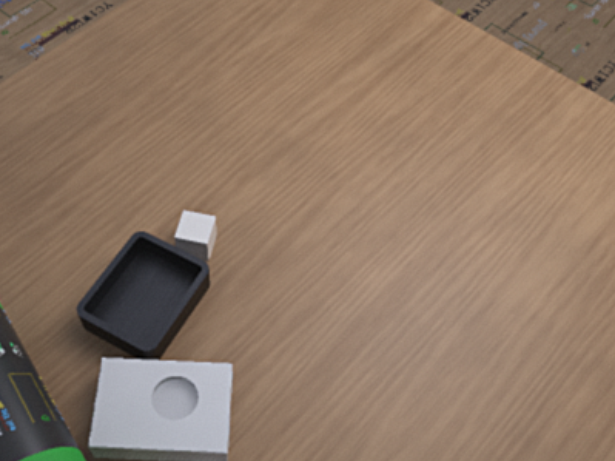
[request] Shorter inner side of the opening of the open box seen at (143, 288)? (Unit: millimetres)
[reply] 49
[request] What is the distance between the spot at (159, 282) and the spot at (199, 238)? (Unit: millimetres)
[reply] 39
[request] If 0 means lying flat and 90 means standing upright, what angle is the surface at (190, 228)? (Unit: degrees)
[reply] 0
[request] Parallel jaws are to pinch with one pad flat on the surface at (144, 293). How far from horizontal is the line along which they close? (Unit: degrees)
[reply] 90
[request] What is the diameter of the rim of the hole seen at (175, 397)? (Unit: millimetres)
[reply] 27
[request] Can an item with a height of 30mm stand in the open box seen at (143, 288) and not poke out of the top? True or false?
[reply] false
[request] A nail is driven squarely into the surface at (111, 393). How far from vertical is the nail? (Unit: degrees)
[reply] 0
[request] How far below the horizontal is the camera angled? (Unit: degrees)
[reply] 55
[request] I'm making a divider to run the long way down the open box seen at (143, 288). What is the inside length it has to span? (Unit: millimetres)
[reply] 64
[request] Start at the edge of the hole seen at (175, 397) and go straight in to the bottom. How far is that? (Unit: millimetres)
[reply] 5
